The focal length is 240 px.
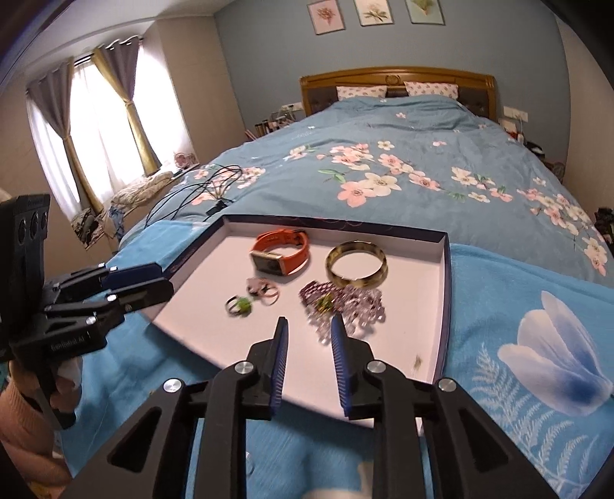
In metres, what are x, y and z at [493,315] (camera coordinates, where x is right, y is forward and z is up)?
(0.162, 0.156, -0.044)

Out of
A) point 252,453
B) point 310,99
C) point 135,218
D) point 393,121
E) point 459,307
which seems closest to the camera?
point 252,453

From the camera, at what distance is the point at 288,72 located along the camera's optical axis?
1.82m

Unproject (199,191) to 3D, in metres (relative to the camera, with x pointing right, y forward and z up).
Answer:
(-0.431, 0.831, 0.293)

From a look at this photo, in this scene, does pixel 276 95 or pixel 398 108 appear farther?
pixel 276 95

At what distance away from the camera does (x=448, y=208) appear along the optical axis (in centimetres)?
39.9

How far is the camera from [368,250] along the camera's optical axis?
0.25 meters

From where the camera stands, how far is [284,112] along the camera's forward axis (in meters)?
2.16

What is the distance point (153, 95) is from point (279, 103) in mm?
1437

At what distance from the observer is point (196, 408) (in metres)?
0.06

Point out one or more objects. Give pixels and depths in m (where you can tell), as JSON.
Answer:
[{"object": "bead bracelets", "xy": [345, 303]}, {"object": "green stone", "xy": [240, 304], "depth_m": 0.222}]

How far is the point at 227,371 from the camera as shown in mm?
72

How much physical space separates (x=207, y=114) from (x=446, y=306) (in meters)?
2.81

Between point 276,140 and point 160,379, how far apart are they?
123.1cm

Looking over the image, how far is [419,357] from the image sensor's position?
0.506 feet

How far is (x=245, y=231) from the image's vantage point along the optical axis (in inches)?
12.74

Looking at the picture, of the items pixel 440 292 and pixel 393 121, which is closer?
pixel 440 292

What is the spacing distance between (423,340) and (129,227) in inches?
89.87
